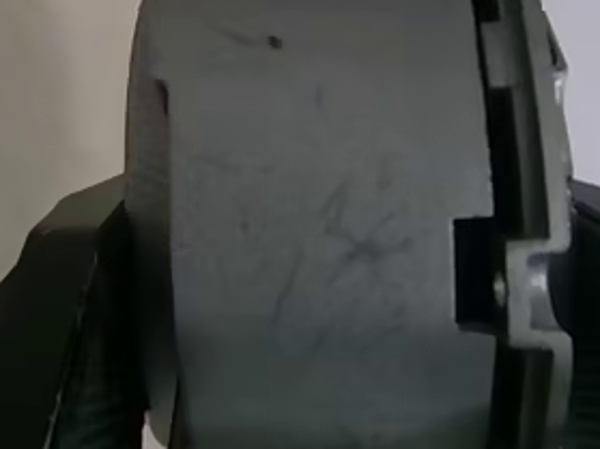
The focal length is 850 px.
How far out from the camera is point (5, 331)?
70 millimetres

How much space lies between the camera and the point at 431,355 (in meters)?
0.075

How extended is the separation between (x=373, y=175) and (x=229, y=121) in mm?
14

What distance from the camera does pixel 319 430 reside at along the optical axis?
0.256 feet

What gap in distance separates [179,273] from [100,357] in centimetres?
1.1

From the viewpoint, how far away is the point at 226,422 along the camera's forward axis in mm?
78

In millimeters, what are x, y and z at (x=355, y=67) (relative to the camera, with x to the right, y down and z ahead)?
(5, -15, 77)

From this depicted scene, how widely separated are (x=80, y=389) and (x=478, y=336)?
3.4cm

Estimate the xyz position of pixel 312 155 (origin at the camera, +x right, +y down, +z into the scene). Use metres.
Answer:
(0.001, -0.006, 0.075)

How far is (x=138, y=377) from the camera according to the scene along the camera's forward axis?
8.7 cm

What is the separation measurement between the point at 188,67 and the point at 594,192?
0.044 metres

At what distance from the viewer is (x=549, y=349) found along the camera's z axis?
72 millimetres

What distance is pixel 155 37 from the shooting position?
0.255 ft

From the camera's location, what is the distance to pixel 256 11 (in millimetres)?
79

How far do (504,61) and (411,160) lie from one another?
0.013 meters

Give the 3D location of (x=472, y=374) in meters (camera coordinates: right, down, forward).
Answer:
(0.015, 0.013, 0.074)

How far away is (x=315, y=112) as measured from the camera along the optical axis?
75mm
